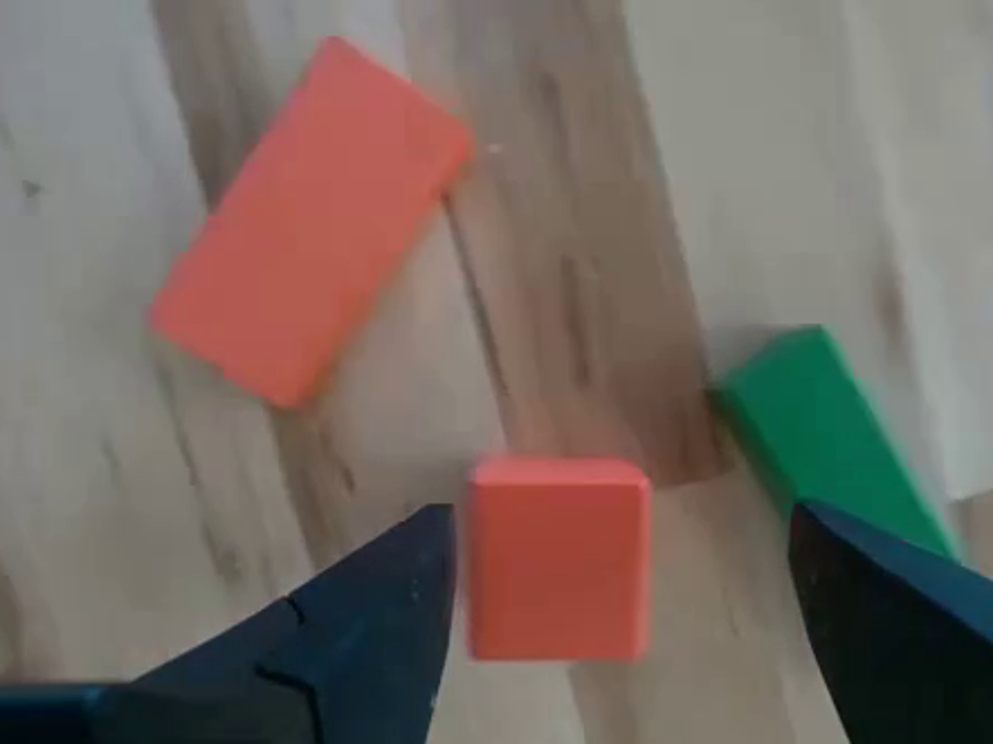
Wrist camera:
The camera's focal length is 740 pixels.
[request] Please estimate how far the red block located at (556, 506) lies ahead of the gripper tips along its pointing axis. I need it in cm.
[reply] 1.4 centimetres
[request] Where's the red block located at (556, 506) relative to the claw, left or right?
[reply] left
